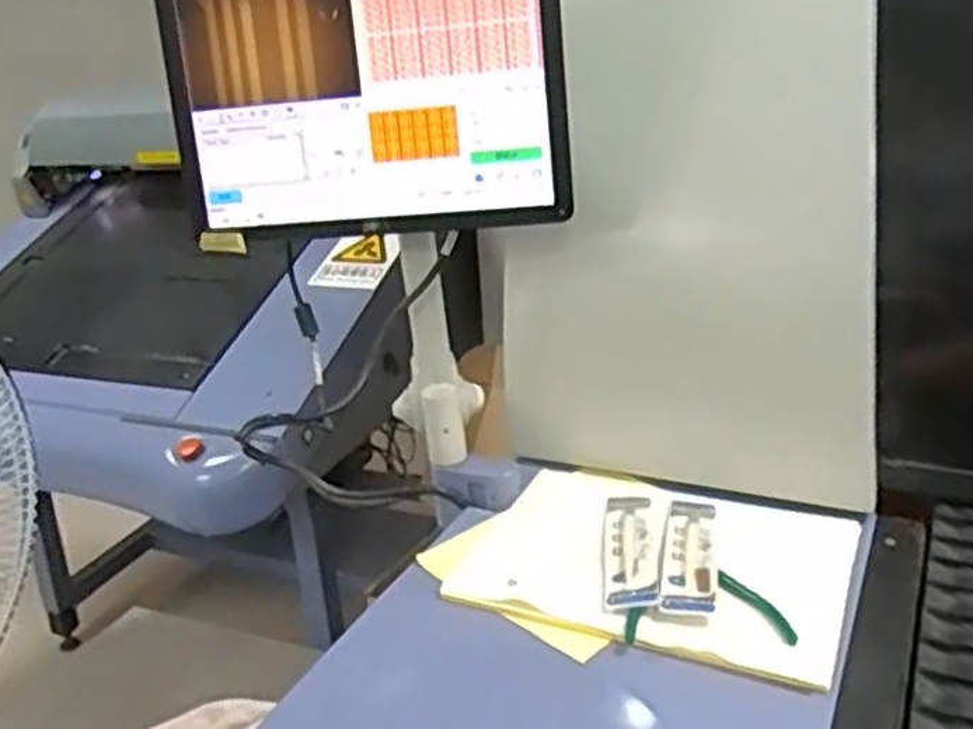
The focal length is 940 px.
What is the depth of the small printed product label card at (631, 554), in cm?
83.7
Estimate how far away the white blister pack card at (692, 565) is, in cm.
82.1
